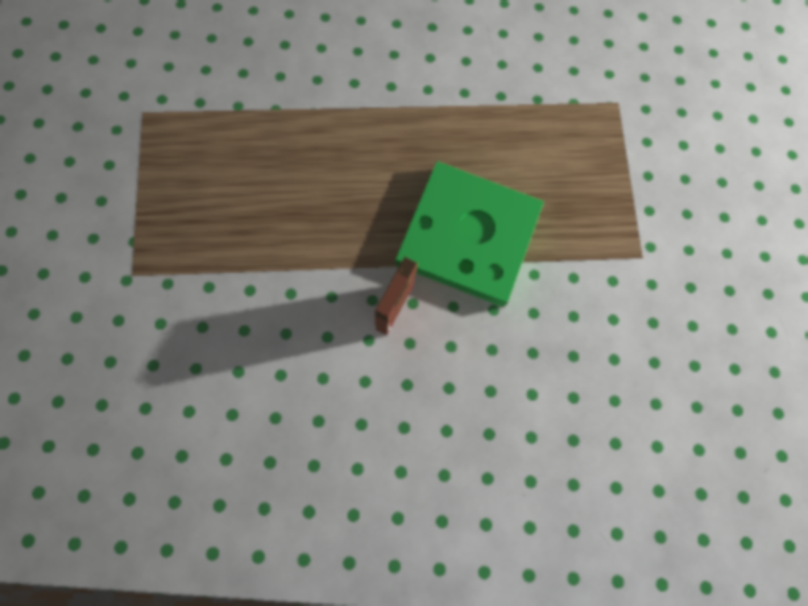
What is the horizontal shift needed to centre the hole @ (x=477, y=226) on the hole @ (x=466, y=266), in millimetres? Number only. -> 48
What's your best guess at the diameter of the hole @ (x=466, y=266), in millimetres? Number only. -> 18
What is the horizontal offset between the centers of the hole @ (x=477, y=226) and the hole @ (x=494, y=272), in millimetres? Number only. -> 55
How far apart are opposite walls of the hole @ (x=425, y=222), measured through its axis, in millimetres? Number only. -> 17
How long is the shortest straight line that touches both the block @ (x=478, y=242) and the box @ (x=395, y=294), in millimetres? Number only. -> 16
